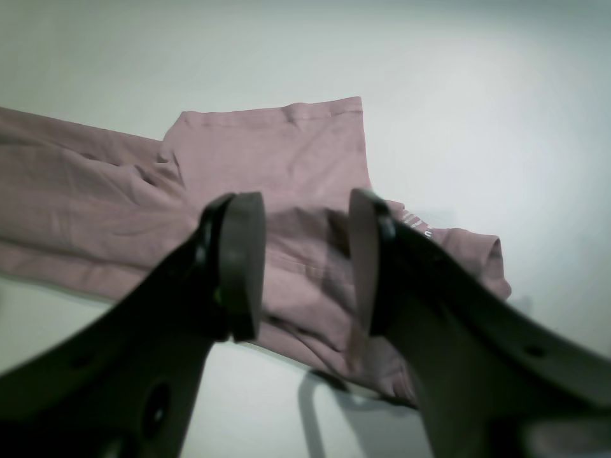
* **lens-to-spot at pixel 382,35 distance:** 33.0 centimetres
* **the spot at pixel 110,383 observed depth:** 5.3 centimetres
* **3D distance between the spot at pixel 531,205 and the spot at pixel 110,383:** 33.6 centimetres
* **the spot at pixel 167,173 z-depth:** 28.2 centimetres
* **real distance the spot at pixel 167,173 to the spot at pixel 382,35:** 23.6 centimetres
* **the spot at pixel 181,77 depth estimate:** 31.1 centimetres
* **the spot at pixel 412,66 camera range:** 32.4 centimetres
